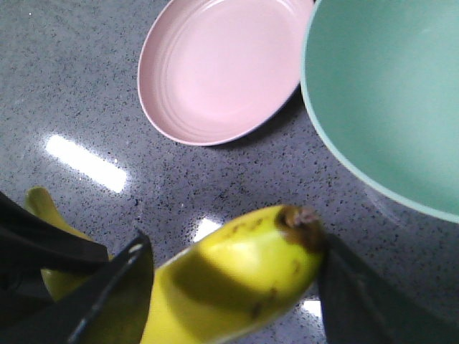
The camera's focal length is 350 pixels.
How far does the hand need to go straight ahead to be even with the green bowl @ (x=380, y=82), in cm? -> 15.9 cm
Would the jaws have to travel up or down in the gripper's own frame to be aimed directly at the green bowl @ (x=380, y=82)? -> Up
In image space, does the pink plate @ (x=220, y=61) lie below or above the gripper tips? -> Above
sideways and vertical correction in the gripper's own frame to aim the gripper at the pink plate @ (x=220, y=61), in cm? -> Left by 0.9 cm, up by 4.3 cm
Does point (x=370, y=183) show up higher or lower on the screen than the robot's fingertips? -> Higher
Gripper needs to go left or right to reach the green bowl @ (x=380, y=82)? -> Right
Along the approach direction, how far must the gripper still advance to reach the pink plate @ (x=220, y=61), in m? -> 0.278 m
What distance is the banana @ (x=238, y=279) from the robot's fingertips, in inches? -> 0.4 in
